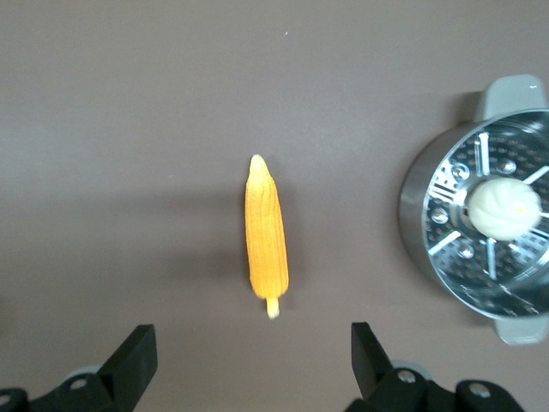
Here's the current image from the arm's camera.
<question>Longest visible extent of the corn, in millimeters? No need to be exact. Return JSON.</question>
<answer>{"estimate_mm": 213}</answer>
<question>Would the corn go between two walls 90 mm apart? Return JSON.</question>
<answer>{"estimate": true}</answer>
